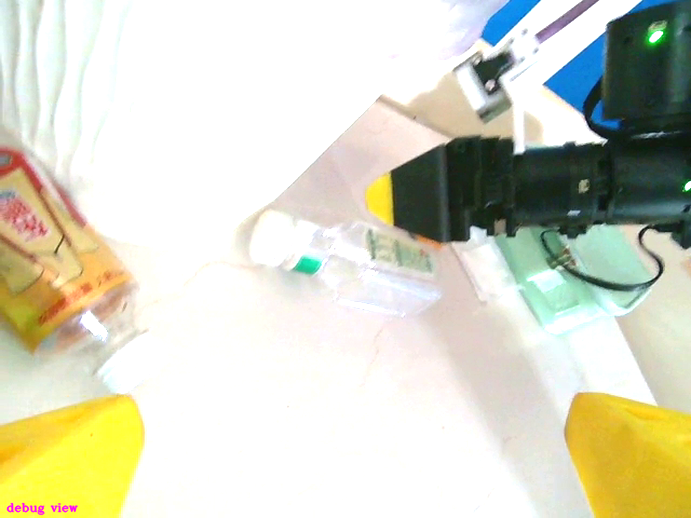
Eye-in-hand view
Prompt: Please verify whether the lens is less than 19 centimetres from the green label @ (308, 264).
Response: no

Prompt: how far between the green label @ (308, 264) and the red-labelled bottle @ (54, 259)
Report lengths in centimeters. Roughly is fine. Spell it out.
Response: sixteen centimetres

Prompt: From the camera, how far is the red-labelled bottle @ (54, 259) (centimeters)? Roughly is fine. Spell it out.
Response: nineteen centimetres

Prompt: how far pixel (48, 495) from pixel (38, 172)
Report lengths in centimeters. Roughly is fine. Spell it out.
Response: twenty centimetres

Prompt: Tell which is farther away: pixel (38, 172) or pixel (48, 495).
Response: pixel (38, 172)

